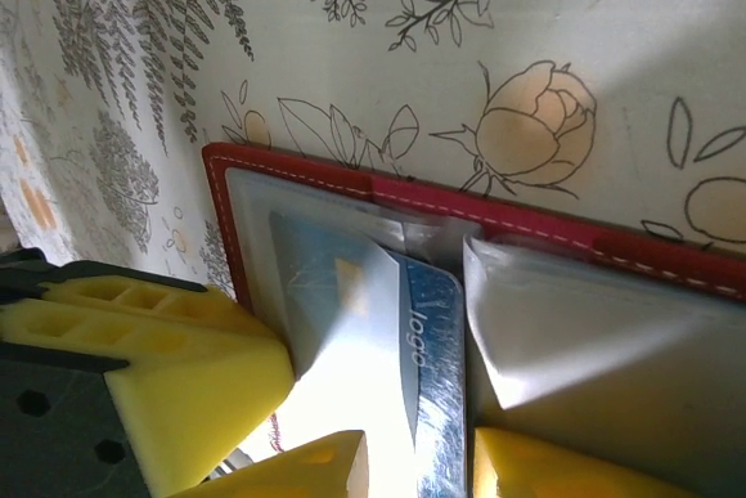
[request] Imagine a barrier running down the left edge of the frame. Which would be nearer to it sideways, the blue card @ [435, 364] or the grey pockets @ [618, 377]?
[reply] the blue card
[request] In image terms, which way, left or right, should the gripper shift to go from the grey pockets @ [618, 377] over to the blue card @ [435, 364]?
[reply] left
